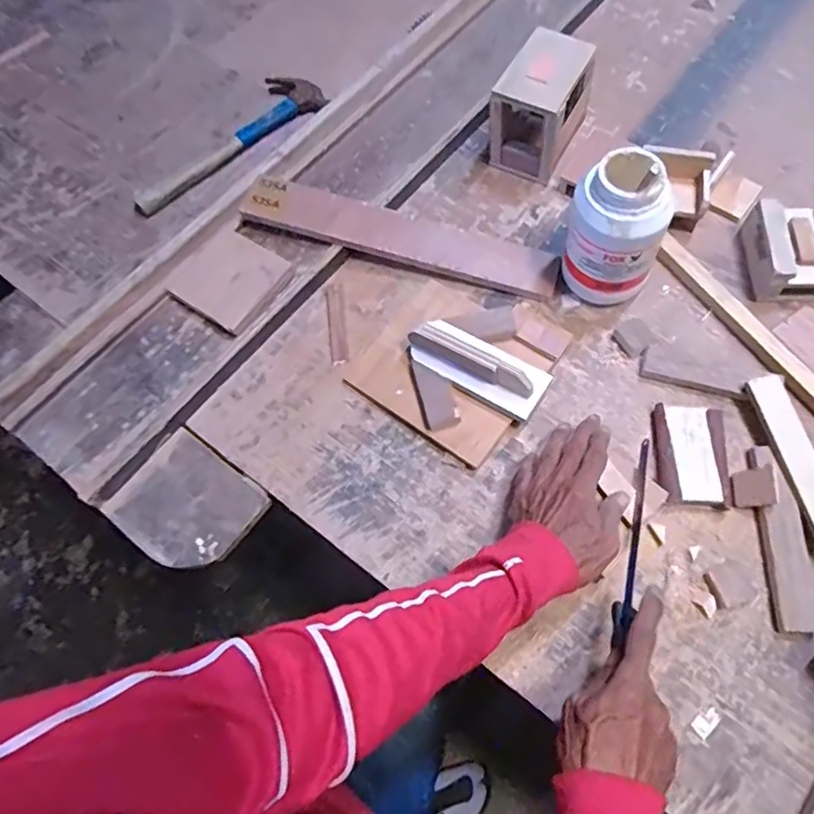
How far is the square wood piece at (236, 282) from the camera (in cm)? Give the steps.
Opposite edges: (191, 254), (268, 303)
Real span ≈ 10.3 cm
Span in the image = √((268 − 191)² + (303 − 254)²) = 91 px
Focal length ≈ 580 px
Depth = focal length × real span ÷ span in the image = 580 × 10.3 ÷ 91 = 65.6 cm
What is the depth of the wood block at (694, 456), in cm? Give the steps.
Opposite edges: (686, 406), (695, 506)
Real span ≈ 9.9 cm
Span in the image = √((695 − 686)² + (506 − 406)²) = 100 px
Depth = focal length × real span ÷ span in the image = 580 × 9.9 ÷ 100 = 57.4 cm
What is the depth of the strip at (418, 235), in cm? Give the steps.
Opposite edges: (246, 198), (556, 279)
Real span ≈ 37.5 cm
Span in the image = √((556 − 246)² + (279 − 198)²) = 320 px
Depth = focal length × real span ÷ span in the image = 580 × 37.5 ÷ 320 = 68.0 cm
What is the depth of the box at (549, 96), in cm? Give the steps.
Opposite edges: (566, 34), (514, 175)
Real span ≈ 18.2 cm
Span in the image = √((566 − 514)² + (175 − 34)²) = 150 px
Depth = focal length × real span ÷ span in the image = 580 × 18.2 ÷ 150 = 70.4 cm
